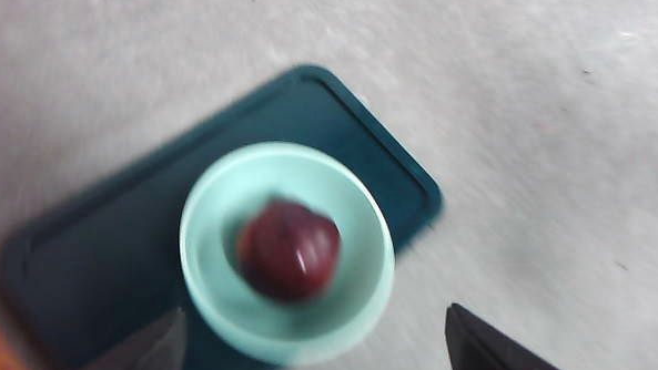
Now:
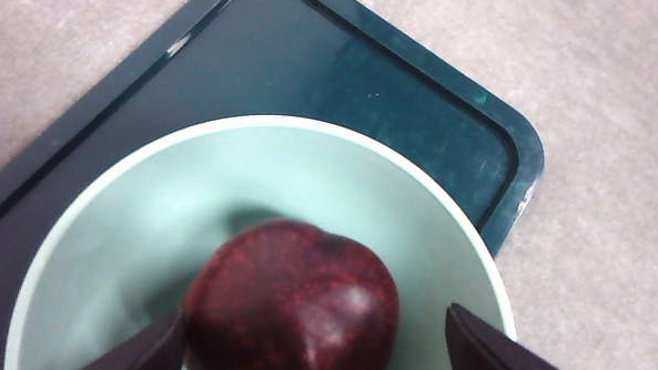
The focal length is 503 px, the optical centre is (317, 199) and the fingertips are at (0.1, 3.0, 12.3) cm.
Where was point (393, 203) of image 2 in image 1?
[350, 203]
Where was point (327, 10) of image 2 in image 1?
[342, 102]
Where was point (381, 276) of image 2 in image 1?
[334, 233]
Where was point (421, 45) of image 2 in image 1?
[389, 133]
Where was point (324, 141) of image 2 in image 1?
[325, 168]
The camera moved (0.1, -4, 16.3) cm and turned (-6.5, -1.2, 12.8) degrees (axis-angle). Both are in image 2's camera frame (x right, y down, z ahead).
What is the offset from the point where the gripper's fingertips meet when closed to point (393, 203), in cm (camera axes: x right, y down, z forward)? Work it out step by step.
Match in image 1: (350, 203)
Lens distortion: small
Without the rotation = (350, 203) rotated by (6.5, 1.2, -12.8) degrees = (354, 137)
Parallax in y = 137 - 203 = -66 px
Pixels from centre = 137 - 199 = -62 px
Depth = (focal length · move down - pixels from centre · move ahead) / parallax = (503 · (-4) - (-62) · 16.3) / (-66) = (-2012 - (-1010.6)) / (-66) = -1001.4 / (-66) = 15.2 cm
Right of the camera = (x - centre x) · depth / focal length = (393 - 317) · 15.2 / 503 = 2.3 cm
Down from the camera = (y - centre y) · depth / focal length = (203 - 199) · 15.2 / 503 = 0.1 cm
From the fingertips = (right, down, depth) - fingertips = (2.3, 0.1, 15.2) - (0.1, 3.0, 12.3) = (2.2, -2.9, 2.9) cm
Between the fingers? no
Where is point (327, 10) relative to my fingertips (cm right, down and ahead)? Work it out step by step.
Match in image 1: (342, 102)
Lens distortion: small
Without the rotation = (342, 102) rotated by (6.5, 1.2, -12.8) degrees = (324, 37)
Parallax in y = 37 - 10 = 27 px
Pixels from centre = 37 - 199 = -162 px
Depth = (focal length · move down - pixels from centre · move ahead) / parallax = (503 · (-4) - (-162) · 16.3) / 27 = (-2012 - (-2640.6)) / 27 = 628.6 / 27 = 23.3 cm
Right of the camera = (x - centre x) · depth / focal length = (327 - 317) · 23.3 / 503 = 0.5 cm
Down from the camera = (y - centre y) · depth / focal length = (10 - 199) · 23.3 / 503 = -8.8 cm
From the fingertips = (right, down, depth) - fingertips = (0.5, -8.8, 23.3) - (0.1, 3.0, 12.3) = (0.4, -11.8, 11.0) cm
Between the fingers? no
